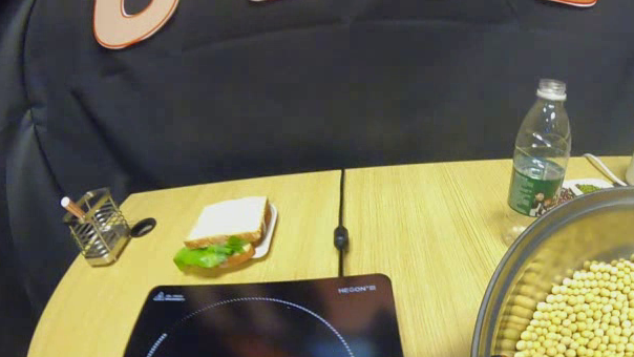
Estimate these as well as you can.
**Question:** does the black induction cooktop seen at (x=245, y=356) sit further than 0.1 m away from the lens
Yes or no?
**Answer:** yes

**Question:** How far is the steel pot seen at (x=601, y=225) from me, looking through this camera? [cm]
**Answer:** approx. 17.1 cm

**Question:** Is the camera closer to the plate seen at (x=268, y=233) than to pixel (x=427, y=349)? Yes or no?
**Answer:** no

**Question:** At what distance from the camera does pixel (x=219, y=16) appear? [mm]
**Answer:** approx. 556 mm

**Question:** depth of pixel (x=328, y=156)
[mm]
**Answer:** approx. 699 mm

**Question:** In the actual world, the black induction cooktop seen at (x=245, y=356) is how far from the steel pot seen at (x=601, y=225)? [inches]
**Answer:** approx. 12.2 in

